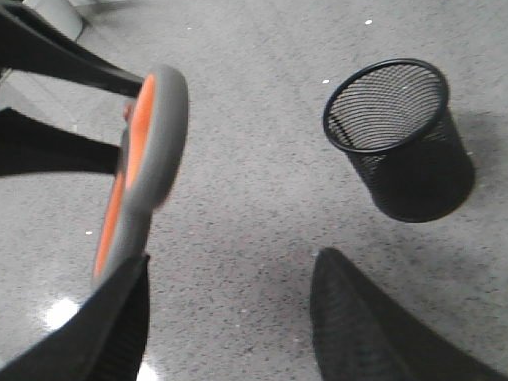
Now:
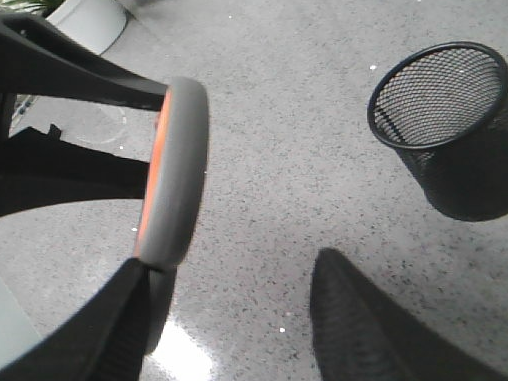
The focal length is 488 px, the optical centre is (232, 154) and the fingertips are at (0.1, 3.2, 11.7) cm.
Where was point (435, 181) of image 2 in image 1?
[382, 184]
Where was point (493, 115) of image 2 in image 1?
[434, 124]
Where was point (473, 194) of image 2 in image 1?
[415, 197]
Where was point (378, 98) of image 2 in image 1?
[332, 107]
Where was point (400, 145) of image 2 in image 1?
[352, 149]
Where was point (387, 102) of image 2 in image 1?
[340, 111]
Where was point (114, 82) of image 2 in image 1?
[98, 68]
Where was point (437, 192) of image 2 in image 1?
[383, 195]
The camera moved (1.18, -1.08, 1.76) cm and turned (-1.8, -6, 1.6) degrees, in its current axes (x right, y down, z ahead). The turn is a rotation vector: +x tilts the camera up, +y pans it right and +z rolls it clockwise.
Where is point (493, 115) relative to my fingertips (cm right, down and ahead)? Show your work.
Same point in image 1: (434, 124)
Lens distortion: small
Without the rotation = (434, 124) rotated by (1.8, 6, -1.6) degrees = (496, 100)
Parallax in y = 100 - 115 = -15 px
Pixels from centre = 100 - 154 = -54 px
Depth = (focal length · move down - pixels from centre · move ahead) / parallax = (488 · (-1.08) - (-54) · 1.76) / (-15) = (-527.04 - (-95.04)) / (-15) = -432 / (-15) = 28.8 cm
Right of the camera ≈ 15.2 cm
Down from the camera ≈ -2.3 cm
Offset = (right, down, depth) - fingertips = (15.2, -2.3, 28.8) - (0.1, 3.2, 11.7) = (15.1, -5.5, 17.1) cm
If I closed now, would that point be between the fingertips? no
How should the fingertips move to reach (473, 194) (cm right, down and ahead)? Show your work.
Same point in image 1: (415, 197)
Lens distortion: small
Without the rotation = (415, 197) rotated by (1.8, 6, -1.6) degrees = (476, 177)
Parallax in y = 177 - 194 = -17 px
Pixels from centre = 177 - 154 = 23 px
Depth = (focal length · move down - pixels from centre · move ahead) / parallax = (488 · (-1.08) - 23 · 1.76) / (-17) = (-527.04 - 40.48) / (-17) = -567.52 / (-17) = 33.4 cm
Right of the camera ≈ 16.3 cm
Down from the camera ≈ 2.7 cm
Offset = (right, down, depth) - fingertips = (16.3, 2.7, 33.4) - (0.1, 3.2, 11.7) = (16.2, -0.5, 21.7) cm
If I closed now, would that point be between the fingertips? no
